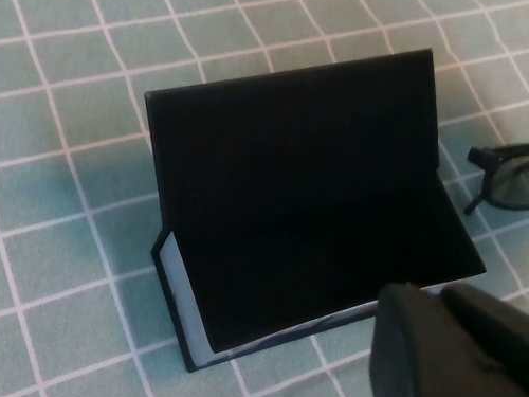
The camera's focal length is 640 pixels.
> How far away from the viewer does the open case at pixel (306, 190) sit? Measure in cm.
I'd say 32.8 cm.
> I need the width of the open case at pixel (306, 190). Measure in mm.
My estimate is 156 mm.
